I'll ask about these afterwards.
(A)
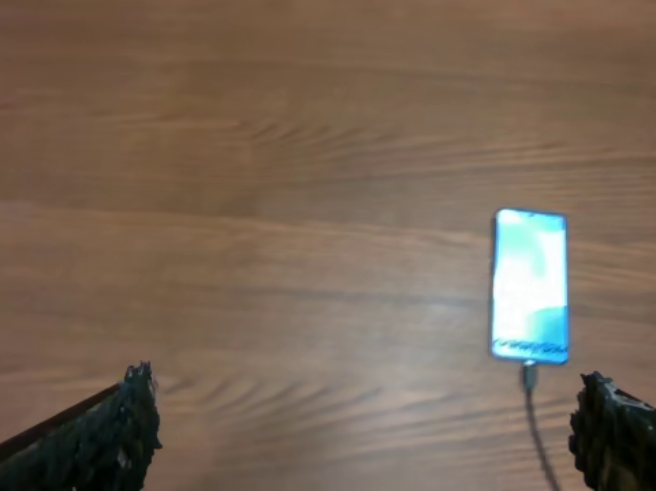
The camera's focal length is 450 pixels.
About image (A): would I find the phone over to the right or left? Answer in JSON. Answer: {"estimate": "right"}
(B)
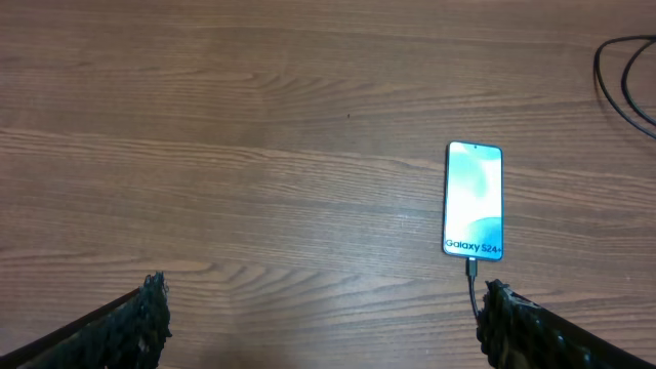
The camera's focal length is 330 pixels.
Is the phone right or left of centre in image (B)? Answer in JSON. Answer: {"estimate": "right"}
